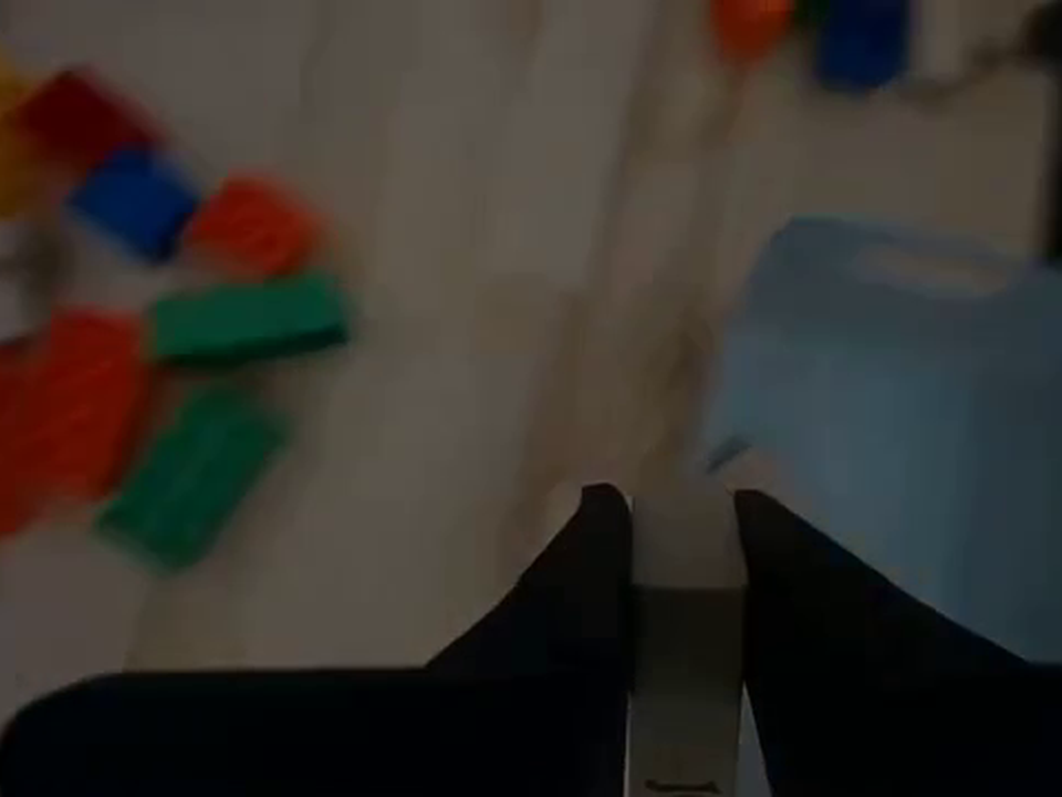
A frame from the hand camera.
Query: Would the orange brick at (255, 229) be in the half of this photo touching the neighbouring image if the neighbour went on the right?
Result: no
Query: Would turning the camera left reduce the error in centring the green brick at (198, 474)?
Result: yes
